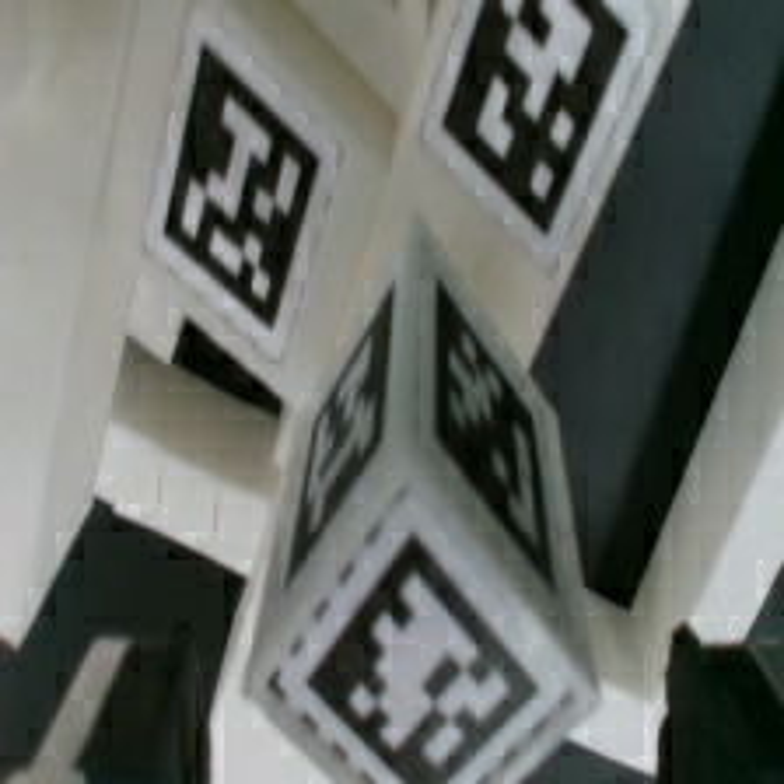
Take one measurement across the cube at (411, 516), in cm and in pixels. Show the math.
Physical size ≈ 4.0 cm
Opposite edges: (284, 490), (572, 550)
Size in pixels = √((572 − 284)² + (550 − 490)²) = 294 px
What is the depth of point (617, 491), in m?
0.219
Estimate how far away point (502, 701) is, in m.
0.064
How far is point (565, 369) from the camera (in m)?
0.205
